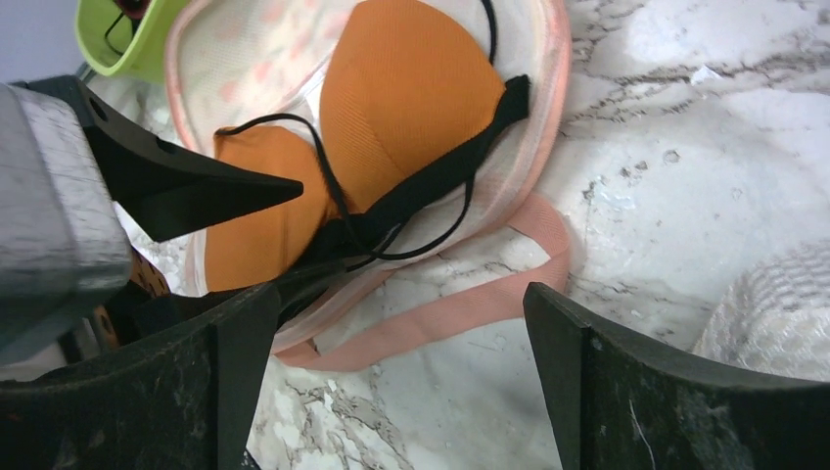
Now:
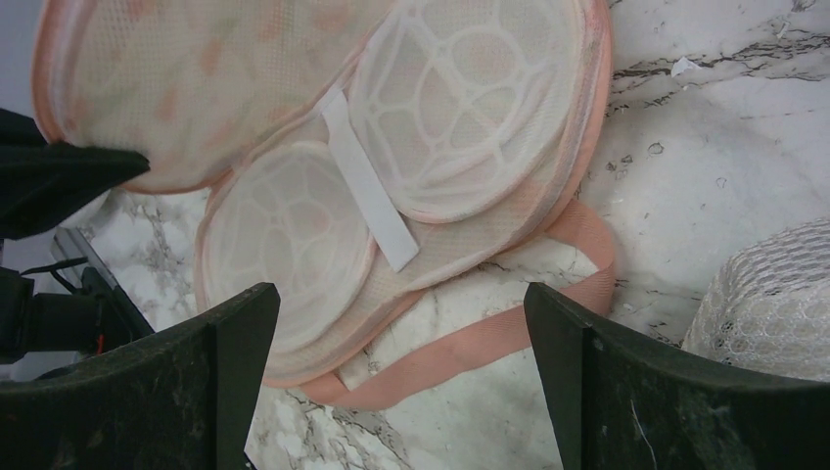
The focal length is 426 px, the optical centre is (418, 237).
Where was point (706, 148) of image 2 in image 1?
[722, 158]
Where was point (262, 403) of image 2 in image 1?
[262, 396]
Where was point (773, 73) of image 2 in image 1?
[795, 87]
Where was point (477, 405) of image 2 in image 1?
[478, 405]
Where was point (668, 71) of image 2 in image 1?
[688, 79]
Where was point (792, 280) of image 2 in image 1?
[812, 297]
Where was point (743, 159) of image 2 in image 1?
[760, 171]
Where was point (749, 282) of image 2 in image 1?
[766, 297]
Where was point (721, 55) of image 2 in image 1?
[743, 65]
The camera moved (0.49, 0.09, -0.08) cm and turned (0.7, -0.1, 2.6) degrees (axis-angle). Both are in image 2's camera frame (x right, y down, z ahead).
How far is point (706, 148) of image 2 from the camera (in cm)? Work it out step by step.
Same point in image 1: (722, 158)
Lens distortion: small
With the camera's turn undone = (722, 158) rotated by (-0.7, 0.1, -2.6) degrees = (719, 150)
Parallax in x = 719 - 706 = 13 px
Pixels from centre = 719 - 418 = 301 px
Depth = (focal length · move right - pixels from centre · move ahead) / parallax = (426 · 0.49 - 301 · (-0.08)) / 13 = (208.74 - (-24.08)) / 13 = 232.82 / 13 = 17.9 cm
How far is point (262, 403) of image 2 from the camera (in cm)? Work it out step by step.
Same point in image 1: (262, 396)
Lens distortion: small
With the camera's turn undone = (262, 396) rotated by (-0.7, 0.1, -2.6) degrees = (270, 409)
Parallax in x = 270 - 262 = 8 px, too small to triangulate
Depth ≈ 30.3 cm
